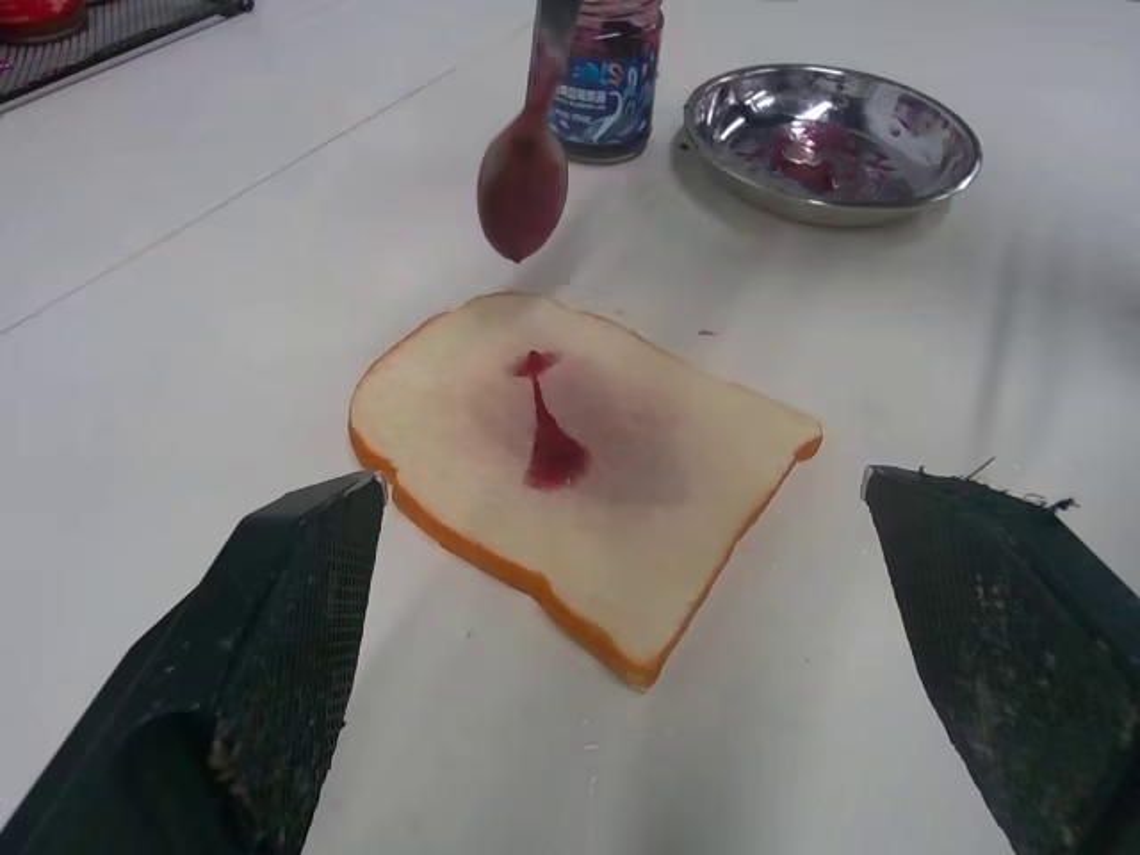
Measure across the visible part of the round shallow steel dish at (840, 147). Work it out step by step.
True size ≈ 13.6 cm
Endpoints: (685, 113), (975, 177)
Size in the image = √((975 − 685)² + (177 − 113)²) = 297 px
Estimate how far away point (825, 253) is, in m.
0.31
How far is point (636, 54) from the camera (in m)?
0.31
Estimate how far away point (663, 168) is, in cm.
35.4
